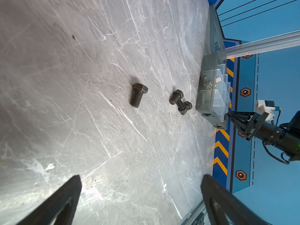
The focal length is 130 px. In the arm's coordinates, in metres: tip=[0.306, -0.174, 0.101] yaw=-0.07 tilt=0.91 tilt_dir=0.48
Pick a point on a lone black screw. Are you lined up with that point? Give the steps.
Lone black screw: pixel (138, 95)
Spot straight below the gripper: (86, 153)
Error right in the image ≈ 0.076 m
Error up in the image ≈ 0.069 m
Image right, in the arm's axes = (cos(yaw), sin(yaw)) = (cos(-0.07), sin(-0.07)) = (0.998, -0.070)
Image up, in the arm's axes = (-sin(yaw), cos(yaw)) = (0.070, 0.998)
Move = error right · image right + error up · image up = 0.076 · (0.998, -0.070) + 0.069 · (0.070, 0.998) = (0.081, 0.064) m
Goal = tip + move = (0.306, -0.174) + (0.081, 0.064) = (0.387, -0.110) m
Length of the move = √(0.081² + 0.064²) = 0.103 m
Lined up (within 0.02 m)? 0.103 ≥ 0.02, so no
